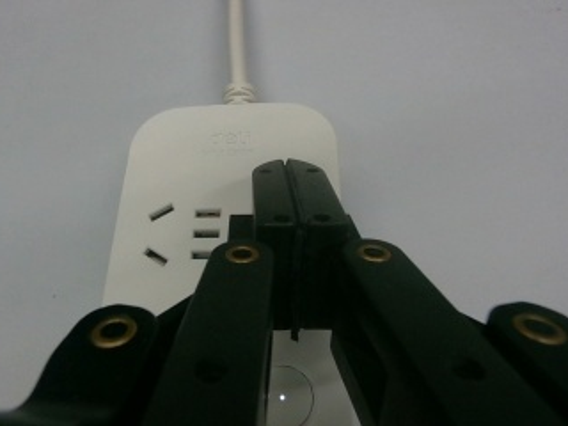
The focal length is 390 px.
Q1. Which has the larger distance to the camera, pixel <432, 20> or the white power strip seen at <183, 178>? Reply in plain English.
A1. Between the white power strip seen at <183, 178> and pixel <432, 20>, the one that lies farther from the camera is pixel <432, 20>.

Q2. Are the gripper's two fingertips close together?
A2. Yes, they're nearly touching.

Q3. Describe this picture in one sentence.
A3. A black gripper with its jaws closed is positioned over a white power strip lying on a plain pale surface.

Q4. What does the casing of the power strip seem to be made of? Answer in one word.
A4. Plastic

